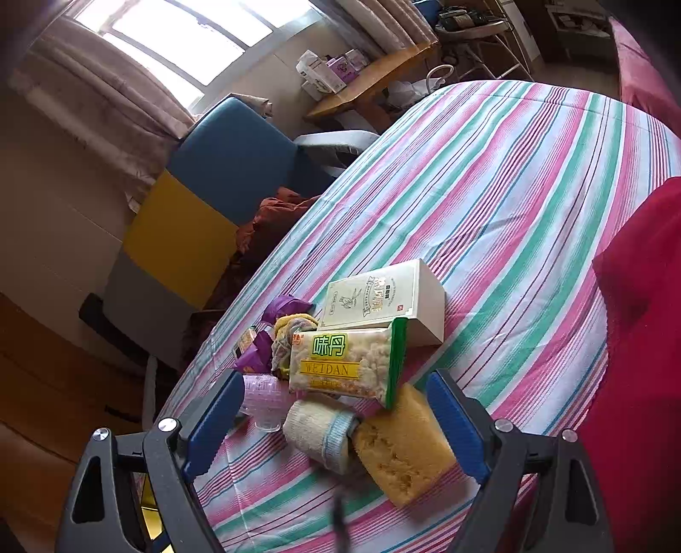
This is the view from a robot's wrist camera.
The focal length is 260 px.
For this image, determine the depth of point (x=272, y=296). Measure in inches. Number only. 16.1
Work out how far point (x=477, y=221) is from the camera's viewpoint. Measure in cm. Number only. 22.5
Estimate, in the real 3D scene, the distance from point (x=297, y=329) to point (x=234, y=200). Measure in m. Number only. 0.799
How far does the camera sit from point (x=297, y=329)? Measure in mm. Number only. 245
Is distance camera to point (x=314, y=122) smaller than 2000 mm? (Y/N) Y
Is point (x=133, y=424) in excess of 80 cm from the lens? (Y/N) Y
